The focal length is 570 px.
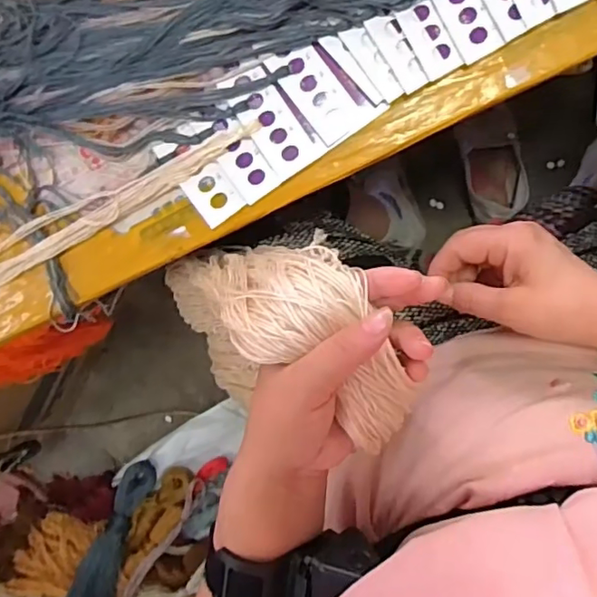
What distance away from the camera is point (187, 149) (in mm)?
381

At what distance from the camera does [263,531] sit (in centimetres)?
29.7

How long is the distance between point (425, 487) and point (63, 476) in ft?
3.052

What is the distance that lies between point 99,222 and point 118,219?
13 mm

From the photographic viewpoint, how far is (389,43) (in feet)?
1.164

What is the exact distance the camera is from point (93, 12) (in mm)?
355

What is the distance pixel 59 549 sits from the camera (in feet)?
3.316

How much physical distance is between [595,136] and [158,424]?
2.884 feet

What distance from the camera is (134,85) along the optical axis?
0.367m

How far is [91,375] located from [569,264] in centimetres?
93.2

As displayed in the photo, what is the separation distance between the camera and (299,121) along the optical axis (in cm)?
36.9

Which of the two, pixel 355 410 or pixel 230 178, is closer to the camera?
pixel 355 410

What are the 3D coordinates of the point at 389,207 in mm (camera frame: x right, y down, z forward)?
(133, -131, 816)

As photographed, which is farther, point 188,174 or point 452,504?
point 188,174

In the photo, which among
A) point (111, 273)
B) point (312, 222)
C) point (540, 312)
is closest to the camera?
point (540, 312)

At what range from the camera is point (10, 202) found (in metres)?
0.405

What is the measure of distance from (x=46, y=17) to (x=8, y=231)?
146mm

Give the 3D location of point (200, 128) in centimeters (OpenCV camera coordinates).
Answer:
(-6.4, -11.2, 37.6)

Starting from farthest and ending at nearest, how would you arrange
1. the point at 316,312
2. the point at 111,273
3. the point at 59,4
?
the point at 111,273 > the point at 59,4 > the point at 316,312

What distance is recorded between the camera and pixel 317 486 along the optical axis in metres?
0.301

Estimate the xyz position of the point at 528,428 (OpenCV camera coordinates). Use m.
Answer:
(0.130, 0.074, 0.317)

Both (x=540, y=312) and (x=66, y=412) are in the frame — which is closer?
(x=540, y=312)
